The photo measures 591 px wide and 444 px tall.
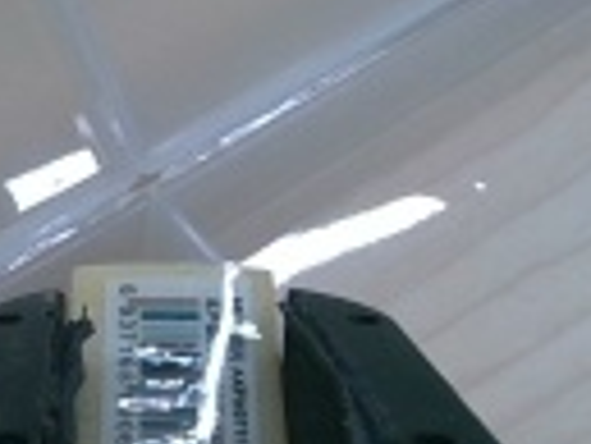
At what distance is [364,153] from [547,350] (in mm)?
42

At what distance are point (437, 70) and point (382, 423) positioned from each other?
0.374 feet

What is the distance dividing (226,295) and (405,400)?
23 mm

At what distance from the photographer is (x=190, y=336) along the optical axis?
0.09 meters

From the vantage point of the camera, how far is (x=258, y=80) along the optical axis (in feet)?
0.50

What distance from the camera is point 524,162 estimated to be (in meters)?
0.17

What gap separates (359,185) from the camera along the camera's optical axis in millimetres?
164

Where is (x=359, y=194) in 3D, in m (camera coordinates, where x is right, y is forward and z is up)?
(0.009, 0.163, 0.004)

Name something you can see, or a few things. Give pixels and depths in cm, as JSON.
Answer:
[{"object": "small cream eraser", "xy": [185, 427], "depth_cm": 8.7}]

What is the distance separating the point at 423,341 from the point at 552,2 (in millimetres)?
77

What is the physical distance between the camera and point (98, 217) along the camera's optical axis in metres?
0.14

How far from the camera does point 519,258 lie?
6.38 inches

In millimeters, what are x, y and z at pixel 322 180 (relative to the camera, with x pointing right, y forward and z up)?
(4, 164, 6)

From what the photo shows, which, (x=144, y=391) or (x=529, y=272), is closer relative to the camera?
(x=144, y=391)

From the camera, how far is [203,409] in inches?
3.48

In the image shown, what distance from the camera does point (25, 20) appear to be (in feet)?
0.41
